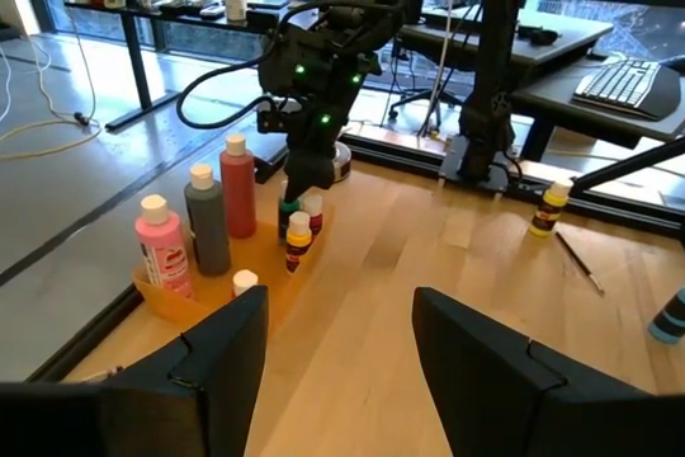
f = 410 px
**Estimate the darker pink bottle at x=159, y=230's real width, not how big it looks in the image.
A) 4.6 centimetres B) 2.1 centimetres**
A

**Can you tell how far the darker pink bottle at x=159, y=230 is from the camera?
A) 93.0 centimetres B) 45.5 centimetres**
B

